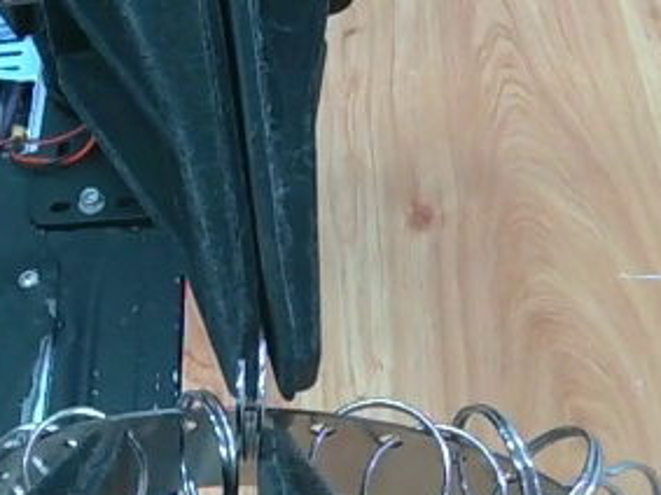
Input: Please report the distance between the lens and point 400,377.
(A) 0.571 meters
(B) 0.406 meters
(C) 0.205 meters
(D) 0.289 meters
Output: B
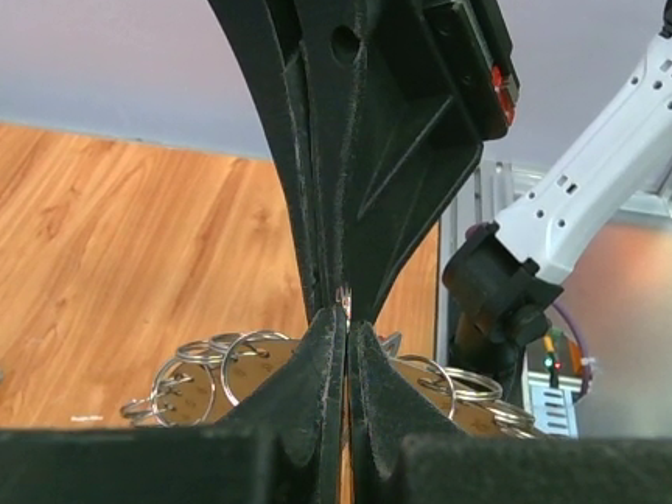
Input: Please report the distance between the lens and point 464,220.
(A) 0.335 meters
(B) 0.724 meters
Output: B
